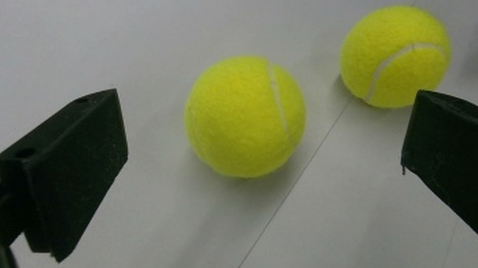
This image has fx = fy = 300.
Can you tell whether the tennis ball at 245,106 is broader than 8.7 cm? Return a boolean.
False
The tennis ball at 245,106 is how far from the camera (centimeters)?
13.7
